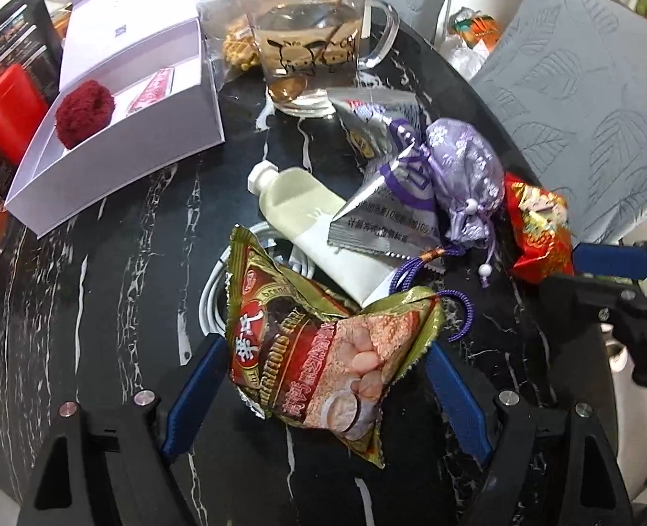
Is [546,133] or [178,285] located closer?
[178,285]

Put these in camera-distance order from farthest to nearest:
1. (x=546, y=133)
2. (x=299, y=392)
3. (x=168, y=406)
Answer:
(x=546, y=133) → (x=299, y=392) → (x=168, y=406)

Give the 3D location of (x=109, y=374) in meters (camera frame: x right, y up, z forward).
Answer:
(-0.134, -0.071, 0.138)

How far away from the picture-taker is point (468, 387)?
7.6 cm

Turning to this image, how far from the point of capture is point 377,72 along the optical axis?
0.809ft

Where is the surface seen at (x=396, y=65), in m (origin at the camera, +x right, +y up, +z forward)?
(0.078, 0.210, 0.254)

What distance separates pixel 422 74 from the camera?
246 millimetres

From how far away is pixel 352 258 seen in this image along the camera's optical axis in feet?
0.457

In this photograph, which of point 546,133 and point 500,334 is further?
point 546,133

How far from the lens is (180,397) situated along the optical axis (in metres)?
0.072

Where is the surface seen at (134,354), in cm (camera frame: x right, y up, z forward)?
(-11.4, -5.5, 14.4)

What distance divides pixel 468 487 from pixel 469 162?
0.566ft

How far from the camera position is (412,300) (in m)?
0.118

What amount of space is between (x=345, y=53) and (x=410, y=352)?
0.187 m

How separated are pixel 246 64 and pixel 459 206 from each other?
24.8 cm

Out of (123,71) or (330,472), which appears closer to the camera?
(330,472)

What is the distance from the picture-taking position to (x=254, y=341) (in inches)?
4.03

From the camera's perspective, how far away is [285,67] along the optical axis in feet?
0.550

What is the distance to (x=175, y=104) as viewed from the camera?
16.4 centimetres

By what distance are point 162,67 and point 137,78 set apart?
0.039 m

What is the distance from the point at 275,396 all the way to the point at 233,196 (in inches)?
5.30

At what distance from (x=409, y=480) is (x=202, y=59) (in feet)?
1.078

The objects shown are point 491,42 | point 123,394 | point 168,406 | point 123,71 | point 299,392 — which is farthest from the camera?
point 491,42
